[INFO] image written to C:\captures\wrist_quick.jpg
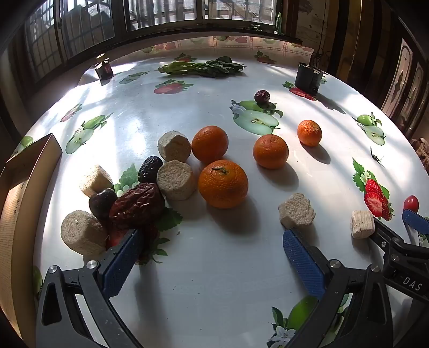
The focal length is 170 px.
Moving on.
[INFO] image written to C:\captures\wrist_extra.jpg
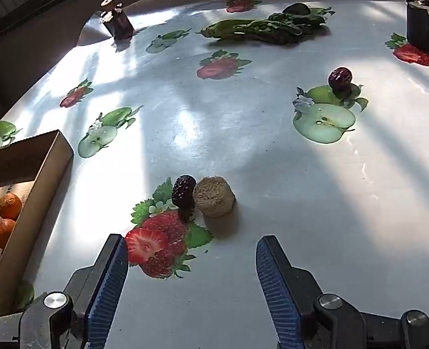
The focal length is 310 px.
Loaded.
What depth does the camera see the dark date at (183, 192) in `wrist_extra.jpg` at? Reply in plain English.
It's roughly 9.6 inches from the lens.

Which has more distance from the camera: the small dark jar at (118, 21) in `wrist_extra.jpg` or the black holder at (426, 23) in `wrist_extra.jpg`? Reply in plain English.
The small dark jar is more distant.

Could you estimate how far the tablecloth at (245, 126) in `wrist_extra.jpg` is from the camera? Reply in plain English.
Depth: 11.7 inches.

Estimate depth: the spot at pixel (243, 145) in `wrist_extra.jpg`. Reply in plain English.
Depth: 11.0 inches.

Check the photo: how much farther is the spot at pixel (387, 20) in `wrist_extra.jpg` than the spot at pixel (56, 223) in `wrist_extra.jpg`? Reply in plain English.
The spot at pixel (387, 20) in `wrist_extra.jpg` is farther by 3.8 inches.

